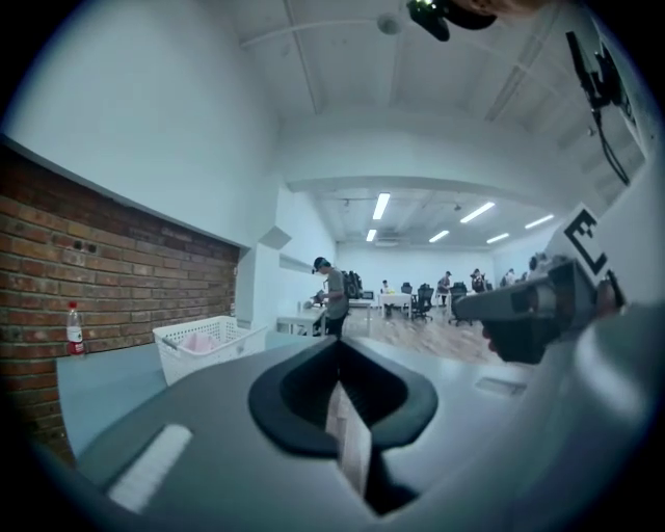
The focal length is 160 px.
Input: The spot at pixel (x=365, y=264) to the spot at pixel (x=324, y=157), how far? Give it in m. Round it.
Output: ~4.3m.
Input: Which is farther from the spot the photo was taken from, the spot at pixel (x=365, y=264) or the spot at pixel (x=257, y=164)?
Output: The spot at pixel (x=365, y=264).
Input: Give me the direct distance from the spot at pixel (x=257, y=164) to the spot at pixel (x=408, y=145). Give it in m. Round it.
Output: ~1.5m.
